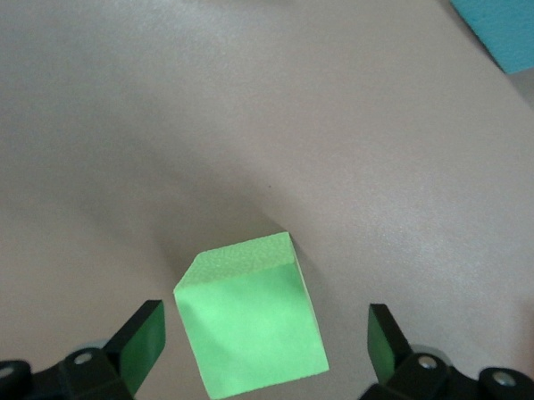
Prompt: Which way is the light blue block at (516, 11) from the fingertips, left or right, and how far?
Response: Estimate: 0.128 m to the right.

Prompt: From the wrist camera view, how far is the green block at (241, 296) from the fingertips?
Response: The fingertips are 0.024 m from the green block at (241, 296).

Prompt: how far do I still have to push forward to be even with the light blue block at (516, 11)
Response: Estimated 0.027 m.

